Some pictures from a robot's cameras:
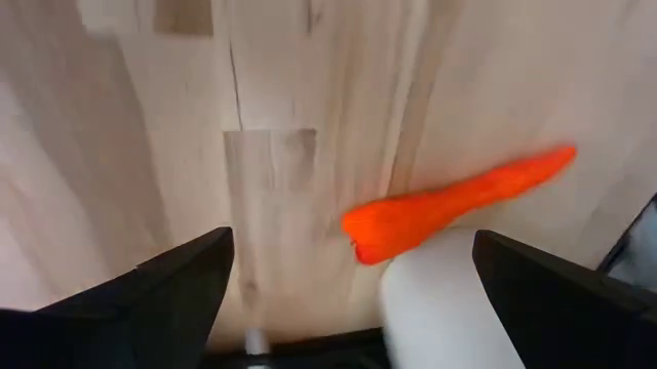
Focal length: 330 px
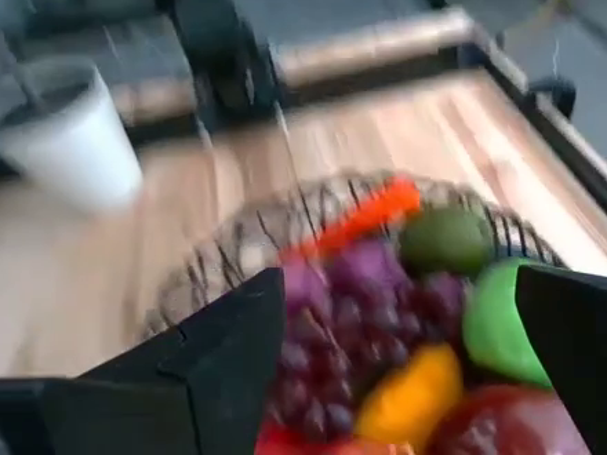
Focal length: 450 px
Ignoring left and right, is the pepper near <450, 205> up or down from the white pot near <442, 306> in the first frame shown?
up
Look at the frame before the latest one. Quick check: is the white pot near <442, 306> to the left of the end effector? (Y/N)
N
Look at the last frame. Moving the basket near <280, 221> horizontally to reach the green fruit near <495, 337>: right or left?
right
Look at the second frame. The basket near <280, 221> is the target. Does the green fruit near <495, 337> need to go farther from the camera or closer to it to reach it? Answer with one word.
farther
